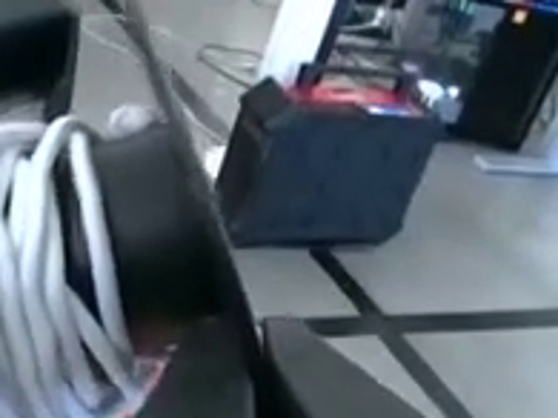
Query: Please tell me the depth of the spot at (396, 373) as seen from the camera. In m, please.
Result: 2.05m
Query: As seen in the photo, which lies farther from the camera: the spot at (505, 70) or the spot at (316, 156)?
Result: the spot at (505, 70)
Query: Which one is more in the foreground, the spot at (467, 32) or the spot at (58, 170)?
Result: the spot at (58, 170)
Query: Compute the depth of the spot at (124, 55) in camera coordinates. In m, please.
Result: 3.17m
Query: how far away is the spot at (58, 170) from the spot at (396, 373)
In m, please.
Result: 1.99m
Query: How far away from the viewer does the spot at (419, 299) sit in m?
Result: 2.35m
Query: In the actual world, the spot at (316, 156) is how far from the spot at (419, 299) in m?
Result: 0.46m
